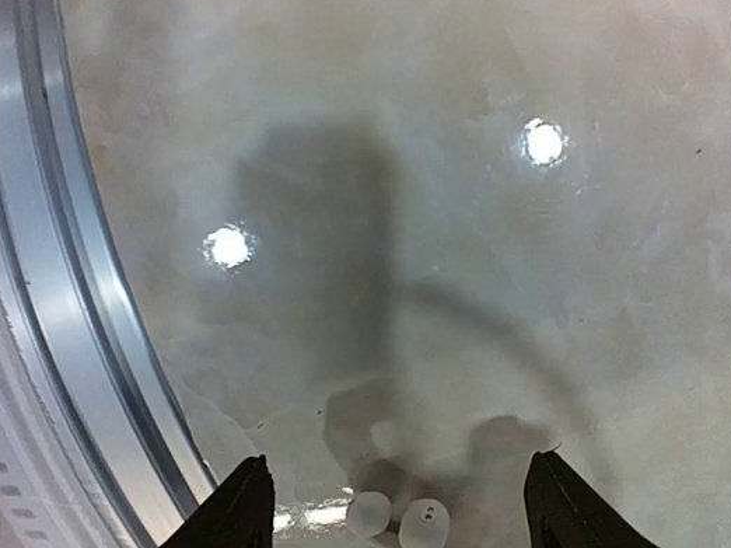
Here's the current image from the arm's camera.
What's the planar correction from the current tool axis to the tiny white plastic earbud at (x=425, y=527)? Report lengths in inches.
0.3 right; 1.4 down
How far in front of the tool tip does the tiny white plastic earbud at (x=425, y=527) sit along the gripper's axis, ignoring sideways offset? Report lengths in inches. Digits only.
0.3
